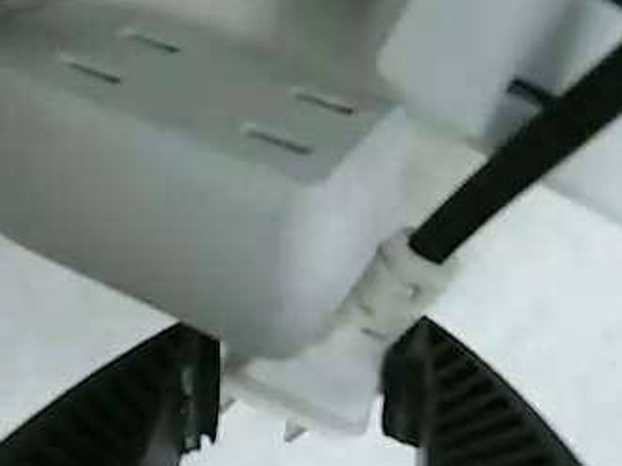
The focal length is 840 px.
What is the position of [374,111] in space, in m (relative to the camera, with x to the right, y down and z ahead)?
(0.007, -0.014, 0.096)

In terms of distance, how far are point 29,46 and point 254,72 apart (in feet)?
0.084

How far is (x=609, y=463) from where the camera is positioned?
141 mm

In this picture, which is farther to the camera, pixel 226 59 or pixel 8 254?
pixel 8 254

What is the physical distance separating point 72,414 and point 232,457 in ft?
0.159

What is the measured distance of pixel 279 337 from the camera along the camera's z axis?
0.086 meters

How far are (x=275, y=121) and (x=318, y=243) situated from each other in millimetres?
16

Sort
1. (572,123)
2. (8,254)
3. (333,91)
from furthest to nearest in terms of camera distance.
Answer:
(8,254), (333,91), (572,123)

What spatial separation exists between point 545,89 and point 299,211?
3.0 cm

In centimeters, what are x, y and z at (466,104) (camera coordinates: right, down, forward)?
(1.6, -1.3, 8.9)

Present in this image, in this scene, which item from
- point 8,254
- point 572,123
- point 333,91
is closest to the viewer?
point 572,123

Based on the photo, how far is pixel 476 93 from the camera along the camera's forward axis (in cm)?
8.9

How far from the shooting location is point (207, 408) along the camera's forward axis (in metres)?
0.123

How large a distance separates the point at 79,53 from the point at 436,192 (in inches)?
2.03

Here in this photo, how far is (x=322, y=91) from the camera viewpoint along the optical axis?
100 millimetres

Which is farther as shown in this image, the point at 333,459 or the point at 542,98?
the point at 333,459

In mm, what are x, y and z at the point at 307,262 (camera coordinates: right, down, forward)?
(0, 3, 81)

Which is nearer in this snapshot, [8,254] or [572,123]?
[572,123]

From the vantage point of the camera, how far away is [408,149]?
0.375ft

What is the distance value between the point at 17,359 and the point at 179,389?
3.7cm

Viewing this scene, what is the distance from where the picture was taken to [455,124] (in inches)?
3.58

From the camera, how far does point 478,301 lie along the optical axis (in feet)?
0.414

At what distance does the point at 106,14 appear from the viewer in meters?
0.105
